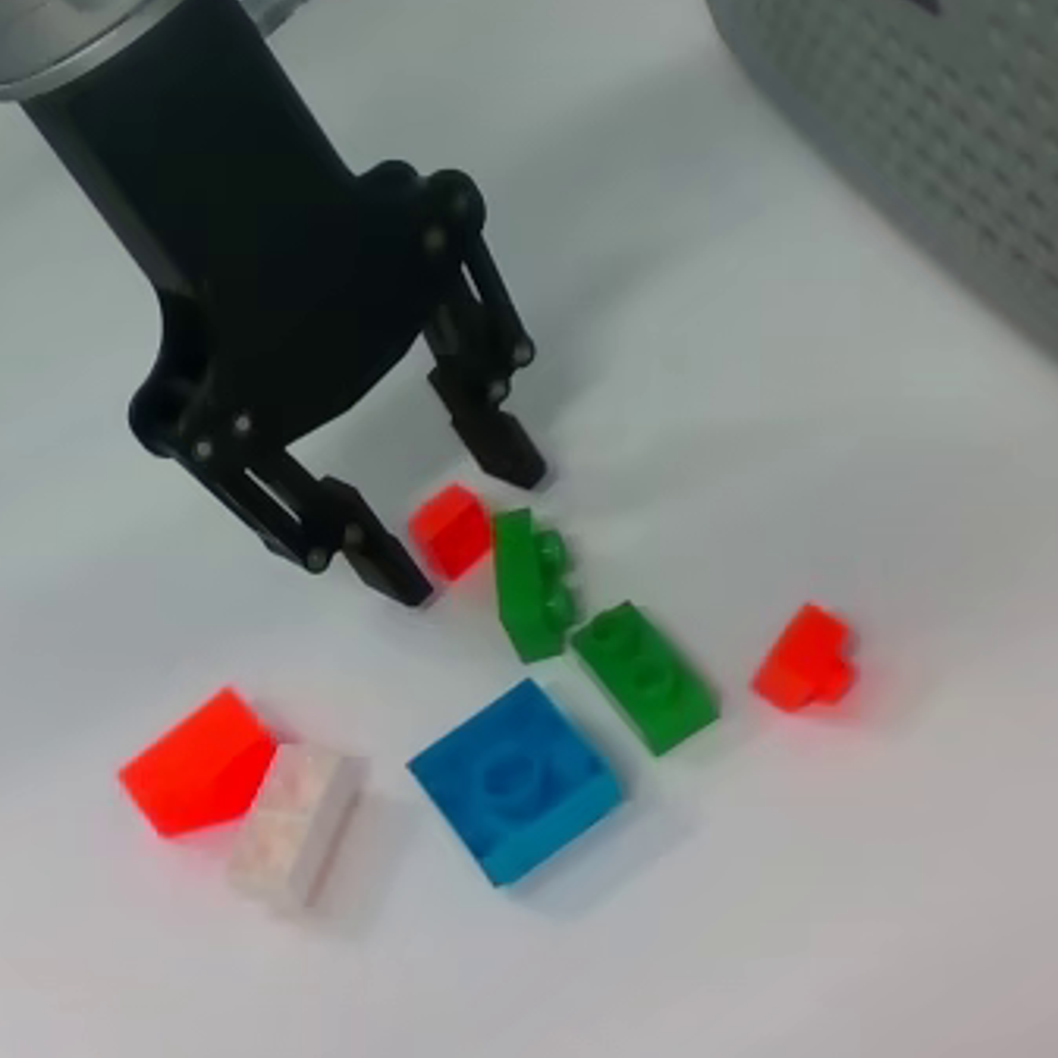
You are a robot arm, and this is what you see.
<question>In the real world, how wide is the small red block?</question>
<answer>Edge to edge, the small red block spans 0.019 metres.</answer>
